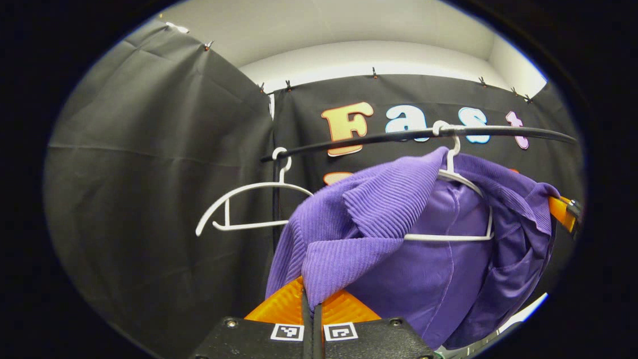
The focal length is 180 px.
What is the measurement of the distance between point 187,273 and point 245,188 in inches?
14.96

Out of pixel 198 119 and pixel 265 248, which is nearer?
pixel 198 119

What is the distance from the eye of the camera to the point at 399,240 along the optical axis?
115 mm

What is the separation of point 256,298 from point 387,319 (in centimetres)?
78.1

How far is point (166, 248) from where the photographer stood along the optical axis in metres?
0.312

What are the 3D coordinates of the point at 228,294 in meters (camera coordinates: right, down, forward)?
(-0.320, 0.456, 0.458)

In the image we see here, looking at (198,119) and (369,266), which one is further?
(198,119)

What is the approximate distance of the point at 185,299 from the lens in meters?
0.297

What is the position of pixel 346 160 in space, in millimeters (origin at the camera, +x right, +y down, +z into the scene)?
(131, -103, 845)

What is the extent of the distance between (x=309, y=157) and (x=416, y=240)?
786mm

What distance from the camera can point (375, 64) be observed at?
122.1 cm

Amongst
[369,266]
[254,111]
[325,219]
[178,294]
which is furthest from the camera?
[254,111]

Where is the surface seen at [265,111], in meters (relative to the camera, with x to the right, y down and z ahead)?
(-0.289, -0.429, 0.899)

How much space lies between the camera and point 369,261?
0.105m

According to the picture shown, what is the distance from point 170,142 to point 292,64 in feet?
5.376

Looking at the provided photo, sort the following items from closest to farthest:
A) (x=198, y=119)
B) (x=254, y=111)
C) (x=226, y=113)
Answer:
1. (x=198, y=119)
2. (x=226, y=113)
3. (x=254, y=111)

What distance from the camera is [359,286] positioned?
156 mm

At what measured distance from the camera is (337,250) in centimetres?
11.2

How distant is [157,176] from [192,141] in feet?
0.570

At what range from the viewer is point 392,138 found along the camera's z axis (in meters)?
0.263

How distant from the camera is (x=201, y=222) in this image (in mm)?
219

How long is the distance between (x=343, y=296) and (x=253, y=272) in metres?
0.691
